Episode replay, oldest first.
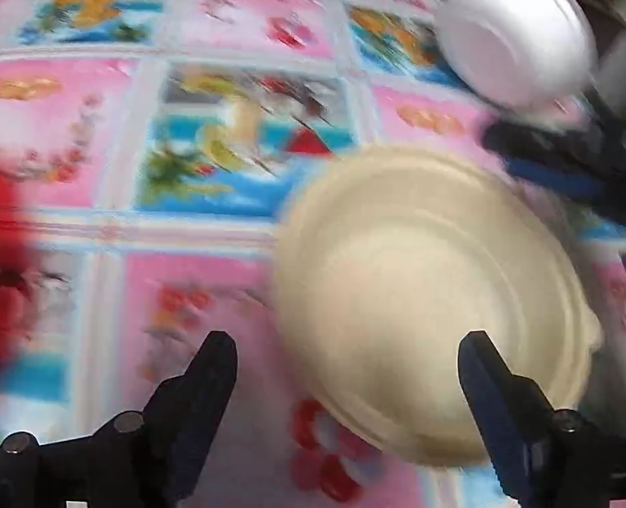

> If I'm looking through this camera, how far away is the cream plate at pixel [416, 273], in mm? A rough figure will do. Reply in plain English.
In this image, the depth of the cream plate at pixel [416, 273] is roughly 192 mm.
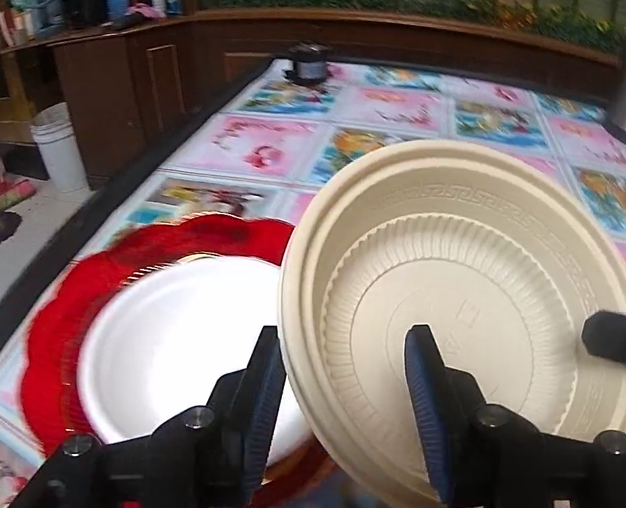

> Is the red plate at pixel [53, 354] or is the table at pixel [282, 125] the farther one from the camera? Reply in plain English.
Seen from the camera, of the red plate at pixel [53, 354] and the table at pixel [282, 125] the further one is the table.
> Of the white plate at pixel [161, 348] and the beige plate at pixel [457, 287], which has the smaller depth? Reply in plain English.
Looking at the white plate at pixel [161, 348] and the beige plate at pixel [457, 287], what sits nearer the lens is the beige plate.
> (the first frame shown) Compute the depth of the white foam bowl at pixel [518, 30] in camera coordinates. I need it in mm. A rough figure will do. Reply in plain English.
The distance between the lens and the white foam bowl at pixel [518, 30] is 237 mm.
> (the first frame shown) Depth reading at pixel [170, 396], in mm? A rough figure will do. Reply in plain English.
The camera is separated from pixel [170, 396] by 88 mm.
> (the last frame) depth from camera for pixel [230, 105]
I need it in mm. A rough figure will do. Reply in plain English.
The camera's distance to pixel [230, 105] comes out to 554 mm.
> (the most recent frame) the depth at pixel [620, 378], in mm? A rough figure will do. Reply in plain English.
Pixel [620, 378] appears at a camera distance of 123 mm.
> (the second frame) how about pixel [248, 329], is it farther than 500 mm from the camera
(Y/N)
N
